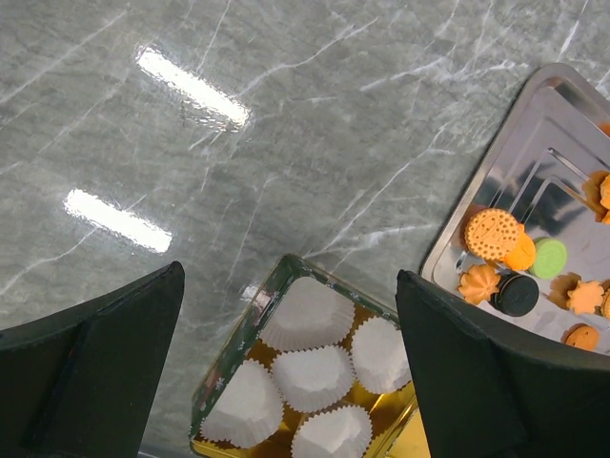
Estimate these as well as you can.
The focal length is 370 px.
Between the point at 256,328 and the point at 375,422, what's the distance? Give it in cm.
about 16.8 cm
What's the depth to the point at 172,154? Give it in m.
about 0.288 m
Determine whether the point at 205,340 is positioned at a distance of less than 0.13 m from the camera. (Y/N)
N
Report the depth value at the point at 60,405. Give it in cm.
about 7.6 cm
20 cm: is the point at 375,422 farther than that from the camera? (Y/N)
Y
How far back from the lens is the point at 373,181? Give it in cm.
about 33.3 cm
